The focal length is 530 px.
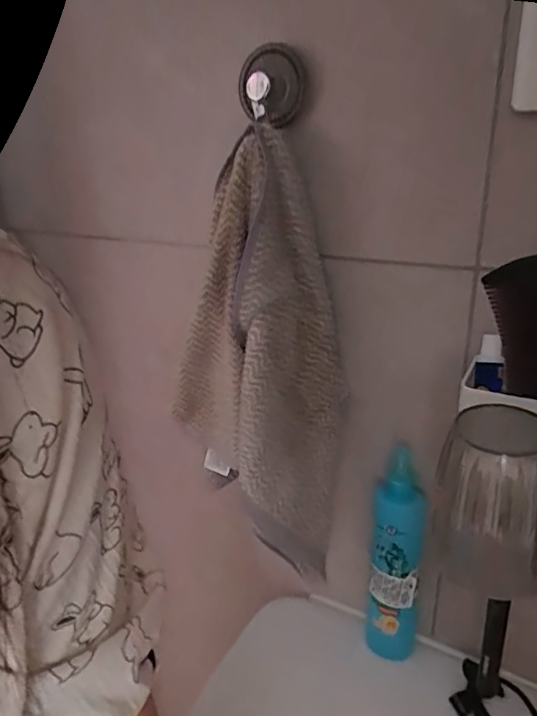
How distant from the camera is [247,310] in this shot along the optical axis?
387 millimetres

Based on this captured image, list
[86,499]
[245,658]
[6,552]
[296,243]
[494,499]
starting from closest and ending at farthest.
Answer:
[6,552] → [86,499] → [494,499] → [296,243] → [245,658]

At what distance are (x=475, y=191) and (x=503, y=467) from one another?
0.167 meters

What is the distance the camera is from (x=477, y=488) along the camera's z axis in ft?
1.134

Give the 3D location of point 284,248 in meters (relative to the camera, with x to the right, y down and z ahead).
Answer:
(0.012, -0.082, 0.396)

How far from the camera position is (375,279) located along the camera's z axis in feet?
1.370

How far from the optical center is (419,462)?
437 millimetres

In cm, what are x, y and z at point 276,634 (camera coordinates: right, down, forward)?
(0.8, 26.7, 51.4)

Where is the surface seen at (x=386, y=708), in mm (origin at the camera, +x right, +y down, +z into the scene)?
(100, 297, 452)

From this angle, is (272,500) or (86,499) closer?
(86,499)

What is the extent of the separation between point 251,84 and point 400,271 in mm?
172

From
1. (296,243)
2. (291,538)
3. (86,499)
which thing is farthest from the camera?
(291,538)

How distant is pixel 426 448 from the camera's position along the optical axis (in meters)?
0.417

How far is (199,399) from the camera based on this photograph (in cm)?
46.2

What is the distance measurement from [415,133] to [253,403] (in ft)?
0.690

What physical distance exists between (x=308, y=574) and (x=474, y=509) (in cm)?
18.7

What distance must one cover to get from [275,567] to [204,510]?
97 millimetres

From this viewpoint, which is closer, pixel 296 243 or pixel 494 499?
pixel 494 499

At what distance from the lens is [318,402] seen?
0.438 m

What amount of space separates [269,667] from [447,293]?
365 millimetres

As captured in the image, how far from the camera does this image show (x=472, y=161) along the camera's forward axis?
0.291 m

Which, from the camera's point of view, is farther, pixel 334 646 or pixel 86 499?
pixel 334 646

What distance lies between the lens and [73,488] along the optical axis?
0.652ft
